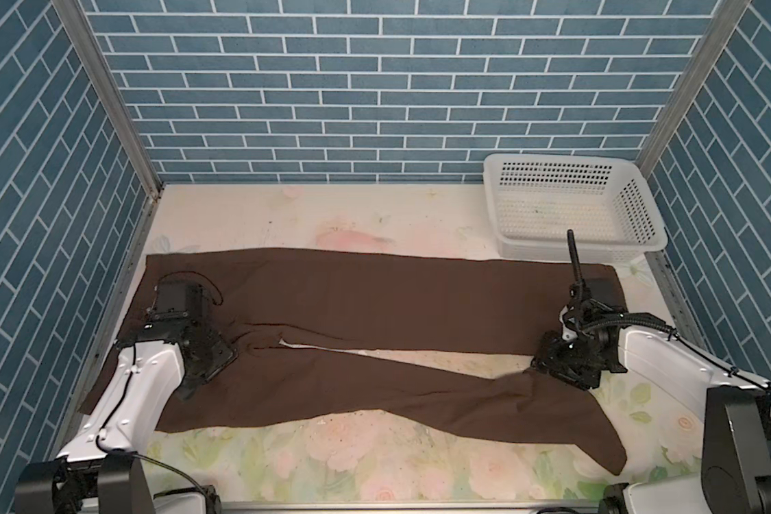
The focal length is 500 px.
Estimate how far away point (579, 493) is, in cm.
80.5
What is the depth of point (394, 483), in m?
0.812
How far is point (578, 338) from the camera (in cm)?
78.5
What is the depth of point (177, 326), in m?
0.635
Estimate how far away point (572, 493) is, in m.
0.803
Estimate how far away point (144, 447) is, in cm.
49.1
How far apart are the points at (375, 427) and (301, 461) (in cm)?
13.2
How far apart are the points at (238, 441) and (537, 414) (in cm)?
51.0
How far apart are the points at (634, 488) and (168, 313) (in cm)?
65.2
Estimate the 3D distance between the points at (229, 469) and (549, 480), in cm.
52.0
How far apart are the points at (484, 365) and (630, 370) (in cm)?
33.6
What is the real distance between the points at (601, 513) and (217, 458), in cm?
58.8
